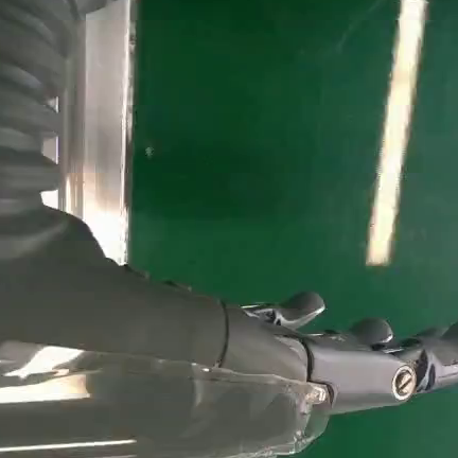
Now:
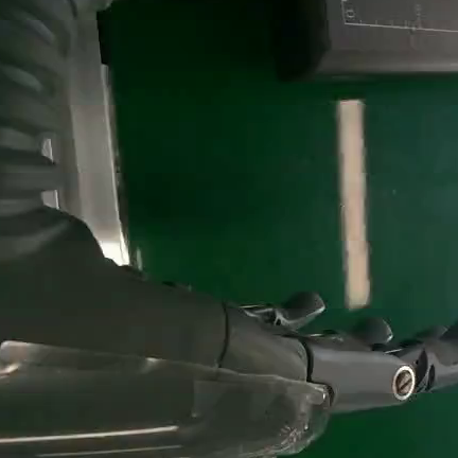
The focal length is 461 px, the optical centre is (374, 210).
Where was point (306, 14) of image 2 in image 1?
out of view
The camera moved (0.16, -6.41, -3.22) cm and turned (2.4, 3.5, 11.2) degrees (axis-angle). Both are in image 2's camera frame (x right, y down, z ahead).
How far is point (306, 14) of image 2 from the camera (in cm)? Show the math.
Same point in image 1: out of view, so can't triangulate
Estimated depth ≈ 15.3 cm
